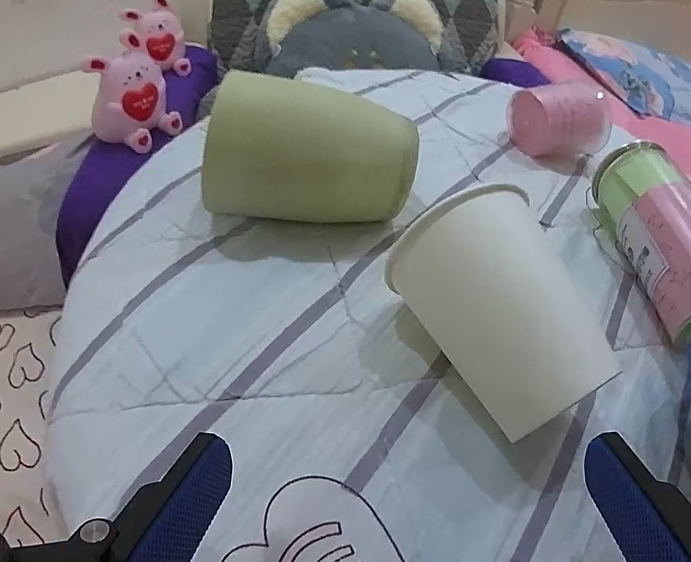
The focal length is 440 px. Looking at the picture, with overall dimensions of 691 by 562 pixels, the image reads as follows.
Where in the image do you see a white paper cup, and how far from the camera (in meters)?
(498,306), 0.150 meters

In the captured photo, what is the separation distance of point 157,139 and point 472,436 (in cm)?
56.3

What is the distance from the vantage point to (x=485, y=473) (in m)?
0.155

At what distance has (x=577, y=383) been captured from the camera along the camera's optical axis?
13.3 cm

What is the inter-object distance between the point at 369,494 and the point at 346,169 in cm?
14.7

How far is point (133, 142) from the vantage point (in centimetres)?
53.0

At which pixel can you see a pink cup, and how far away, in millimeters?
(559, 119), 295 millimeters

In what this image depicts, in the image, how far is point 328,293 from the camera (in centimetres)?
21.3

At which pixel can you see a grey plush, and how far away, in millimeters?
[354, 29], 770 millimeters

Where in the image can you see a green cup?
(308, 158)

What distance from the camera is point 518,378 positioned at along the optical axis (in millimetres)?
143

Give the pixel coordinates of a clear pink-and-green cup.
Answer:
[678,241]

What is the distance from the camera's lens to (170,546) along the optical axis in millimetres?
76

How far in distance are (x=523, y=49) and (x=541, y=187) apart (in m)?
0.983

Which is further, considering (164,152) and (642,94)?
(642,94)

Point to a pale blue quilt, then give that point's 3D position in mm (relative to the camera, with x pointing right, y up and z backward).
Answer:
(286, 414), at (-24, -52, -168)

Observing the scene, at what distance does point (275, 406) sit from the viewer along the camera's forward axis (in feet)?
0.559

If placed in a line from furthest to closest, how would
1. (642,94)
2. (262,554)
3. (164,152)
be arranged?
(642,94), (164,152), (262,554)

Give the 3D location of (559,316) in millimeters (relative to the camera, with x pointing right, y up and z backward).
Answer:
(75, -12, -144)

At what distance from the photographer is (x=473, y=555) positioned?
0.133 m

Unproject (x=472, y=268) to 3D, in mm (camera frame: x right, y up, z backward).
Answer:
(46, 5, -156)

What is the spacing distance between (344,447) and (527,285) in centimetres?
9.1

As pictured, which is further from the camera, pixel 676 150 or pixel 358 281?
pixel 676 150
